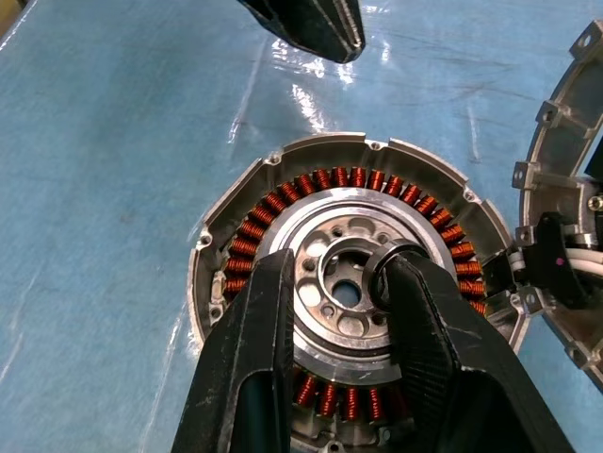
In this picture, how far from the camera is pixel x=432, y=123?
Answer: Roughly 16.5 cm from the viewpoint.
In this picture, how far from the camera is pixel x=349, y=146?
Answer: Roughly 11.9 cm from the viewpoint.
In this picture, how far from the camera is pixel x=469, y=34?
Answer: Roughly 19.4 cm from the viewpoint.
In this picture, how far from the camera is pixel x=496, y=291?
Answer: Roughly 10.5 cm from the viewpoint.
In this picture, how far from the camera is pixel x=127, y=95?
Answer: Roughly 16.1 cm from the viewpoint.
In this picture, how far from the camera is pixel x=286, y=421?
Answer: Roughly 6.5 cm from the viewpoint.
